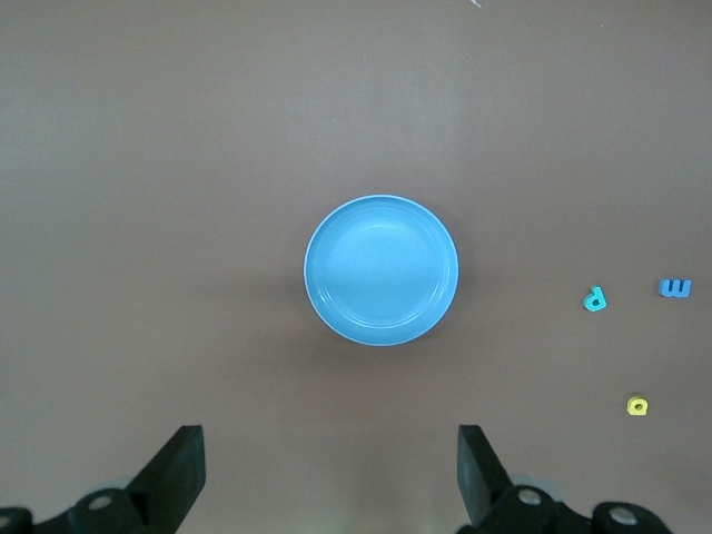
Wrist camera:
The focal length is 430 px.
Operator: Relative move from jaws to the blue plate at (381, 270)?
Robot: right 38 millimeters; up 28 millimeters; forward 405 millimeters
